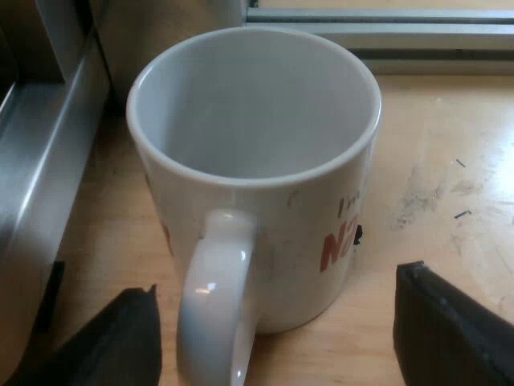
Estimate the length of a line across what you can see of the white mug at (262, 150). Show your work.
True span ≈ 12.1 cm
Endpoints: (237, 28), (298, 325)
Apparent span = √((298 − 237)² + (325 − 28)²) = 303 px
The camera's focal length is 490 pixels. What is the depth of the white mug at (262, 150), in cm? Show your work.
Distance from the camera = focal length × true span / apparent span = 490 × 12.1 / 303 = 19.6 cm
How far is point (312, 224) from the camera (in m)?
0.15
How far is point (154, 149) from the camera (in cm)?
14.4
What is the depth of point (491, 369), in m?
0.07
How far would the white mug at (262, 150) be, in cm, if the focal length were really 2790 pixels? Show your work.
Distance from the camera = focal length × true span / apparent span = 2790 × 12.1 / 303 = 111.4 cm
